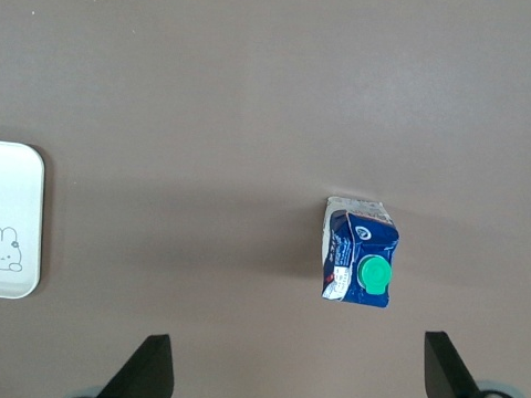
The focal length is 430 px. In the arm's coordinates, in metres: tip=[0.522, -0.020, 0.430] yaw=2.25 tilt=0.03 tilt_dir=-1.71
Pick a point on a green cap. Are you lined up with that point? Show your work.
Green cap: pixel (374, 268)
Going straight down, the gripper lands at: (321, 196)
Gap right in the image ≈ 0.054 m
Gap up in the image ≈ -0.043 m
Image right, in the arm's axes = (cos(yaw), sin(yaw)) = (cos(2.25), sin(2.25)) = (-0.628, 0.778)
Image up, in the arm's axes = (-sin(yaw), cos(yaw)) = (-0.778, -0.628)
Move = gap right · image right + gap up · image up = 0.054 · (-0.628, 0.778) + (-0.043) · (-0.778, -0.628) = (0.000, 0.069) m
Target = tip + move = (0.522, -0.020) + (0.000, 0.069) = (0.522, 0.049) m
Distance to move = √(0.000² + 0.069²) = 0.069 m
Lined up (within 0.02 m)? 0.069 ≥ 0.02, so no
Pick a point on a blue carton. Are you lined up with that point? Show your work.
Blue carton: pixel (360, 242)
Going straight down, the gripper lands at: (321, 196)
Gap right in the image ≈ 0.040 m
Gap up in the image ≈ -0.021 m
Image right, in the arm's axes = (cos(yaw), sin(yaw)) = (cos(2.25), sin(2.25)) = (-0.628, 0.778)
Image up, in the arm's axes = (-sin(yaw), cos(yaw)) = (-0.778, -0.628)
Move = gap right · image right + gap up · image up = 0.040 · (-0.628, 0.778) + (-0.021) · (-0.778, -0.628) = (-0.009, 0.044) m
Target = tip + move = (0.522, -0.020) + (-0.009, 0.044) = (0.513, 0.024) m
Distance to move = √((-0.009)² + 0.044²) = 0.045 m
Lined up (within 0.02 m)? 0.045 ≥ 0.02, so no
